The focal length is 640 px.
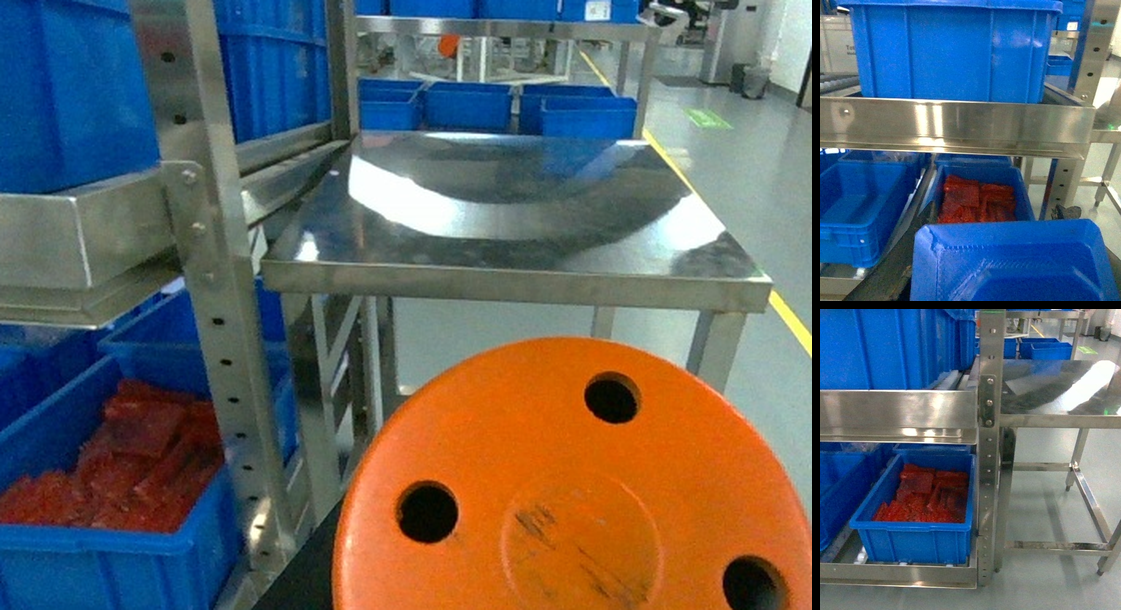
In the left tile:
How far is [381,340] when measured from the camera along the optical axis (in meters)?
1.411

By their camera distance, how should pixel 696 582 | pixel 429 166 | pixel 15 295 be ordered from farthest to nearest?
pixel 429 166, pixel 15 295, pixel 696 582

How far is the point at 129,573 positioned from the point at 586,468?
2.585 feet

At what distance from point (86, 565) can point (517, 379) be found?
2.644ft

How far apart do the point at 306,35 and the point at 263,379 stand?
0.654m

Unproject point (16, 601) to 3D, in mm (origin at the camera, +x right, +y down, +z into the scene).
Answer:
(-457, 350, 767)

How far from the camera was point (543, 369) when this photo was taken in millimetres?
74

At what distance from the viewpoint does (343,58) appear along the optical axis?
3.730 feet

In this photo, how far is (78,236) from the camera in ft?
1.562

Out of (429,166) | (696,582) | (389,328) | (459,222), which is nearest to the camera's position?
(696,582)

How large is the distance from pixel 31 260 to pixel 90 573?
1.406 feet

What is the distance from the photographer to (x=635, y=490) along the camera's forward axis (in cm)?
7.1

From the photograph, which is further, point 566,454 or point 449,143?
point 449,143

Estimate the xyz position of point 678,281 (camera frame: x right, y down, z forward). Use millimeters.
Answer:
(288, -25, 658)

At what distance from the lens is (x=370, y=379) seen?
146.7cm

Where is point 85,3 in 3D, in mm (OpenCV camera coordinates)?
(-286, -269, 608)

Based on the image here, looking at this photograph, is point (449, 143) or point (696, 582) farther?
point (449, 143)

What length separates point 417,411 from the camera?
2.93 inches

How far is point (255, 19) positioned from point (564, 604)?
99.0 centimetres

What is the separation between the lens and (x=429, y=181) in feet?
3.182

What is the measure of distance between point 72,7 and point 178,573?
0.579 m

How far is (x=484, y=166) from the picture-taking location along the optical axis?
1.045 m

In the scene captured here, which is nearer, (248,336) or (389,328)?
(248,336)
